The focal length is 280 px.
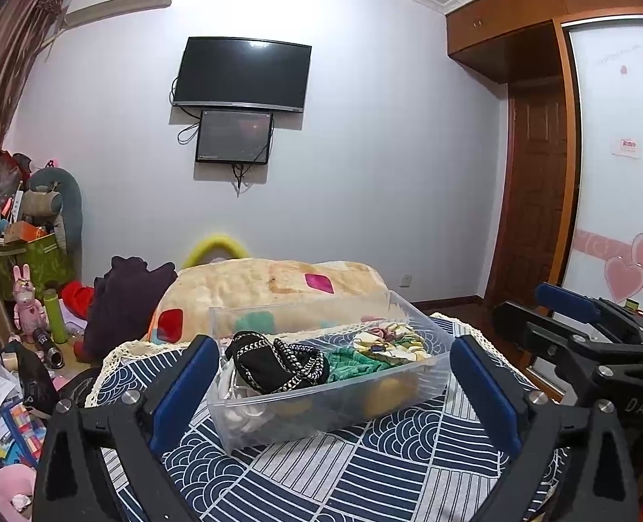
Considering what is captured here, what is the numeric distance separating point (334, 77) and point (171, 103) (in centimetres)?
95.6

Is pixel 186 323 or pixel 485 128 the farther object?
pixel 485 128

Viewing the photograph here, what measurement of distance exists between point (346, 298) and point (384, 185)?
1.484 m

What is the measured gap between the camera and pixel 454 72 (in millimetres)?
1627

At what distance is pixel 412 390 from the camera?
0.838ft

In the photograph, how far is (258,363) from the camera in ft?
0.704

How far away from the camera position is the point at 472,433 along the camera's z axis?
0.724ft

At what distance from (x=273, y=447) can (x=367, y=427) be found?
0.094m

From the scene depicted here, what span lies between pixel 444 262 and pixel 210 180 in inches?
69.05

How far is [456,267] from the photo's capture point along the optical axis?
6.933ft

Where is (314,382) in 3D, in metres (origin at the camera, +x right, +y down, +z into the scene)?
(-0.007, 0.105, 0.228)

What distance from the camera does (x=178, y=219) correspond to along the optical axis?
55.57 inches

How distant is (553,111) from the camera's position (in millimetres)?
1337

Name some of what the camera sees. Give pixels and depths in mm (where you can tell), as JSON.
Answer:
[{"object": "beige blanket", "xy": [280, 287], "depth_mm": 780}, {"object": "dark garment", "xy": [125, 301], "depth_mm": 602}, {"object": "blue-and-white patterned cloth", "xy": [335, 479], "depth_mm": 186}, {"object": "wooden door", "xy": [537, 191], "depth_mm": 1620}, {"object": "green cloth", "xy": [353, 365], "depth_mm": 258}, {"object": "clear plastic bin", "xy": [335, 413]}]

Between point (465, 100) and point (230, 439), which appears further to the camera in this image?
point (465, 100)

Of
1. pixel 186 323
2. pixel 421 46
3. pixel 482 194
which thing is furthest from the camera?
pixel 482 194

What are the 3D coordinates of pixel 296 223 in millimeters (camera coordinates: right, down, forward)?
(-147, -219, 1624)

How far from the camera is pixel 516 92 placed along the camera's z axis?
164.4cm
